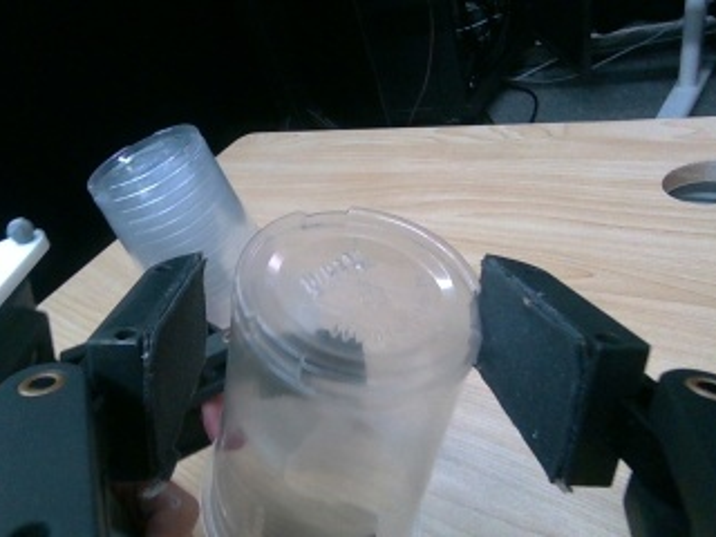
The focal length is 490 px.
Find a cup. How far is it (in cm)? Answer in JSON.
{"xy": [159, 186], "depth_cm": 18.4}
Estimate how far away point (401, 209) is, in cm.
42.7
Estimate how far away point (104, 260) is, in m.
0.576
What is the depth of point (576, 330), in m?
0.071
